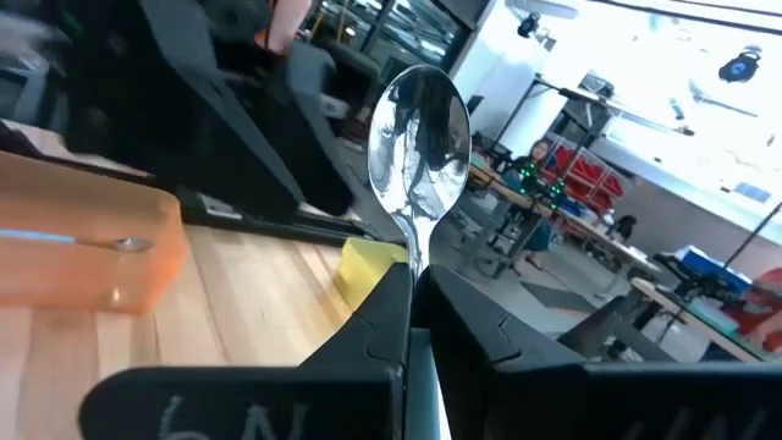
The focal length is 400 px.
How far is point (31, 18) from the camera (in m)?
0.114
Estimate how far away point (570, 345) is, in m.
2.868
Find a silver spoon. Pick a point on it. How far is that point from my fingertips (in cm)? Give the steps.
Where the fingertips would meet: at (427, 283), depth ≈ 10.9 cm
Silver spoon: at (419, 132), depth ≈ 11.1 cm
Forward = object depth − fingertip depth = 11.1 − 10.9 = 0.2 cm
Right of the fingertips ≈ -0.2 cm
Down from the fingertips ≈ -4.2 cm
Distance = √(forward² + right² + down²) = √(0.2² + (-0.2)² + (-4.2)²) = 4.2 cm
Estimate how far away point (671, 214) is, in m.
5.079
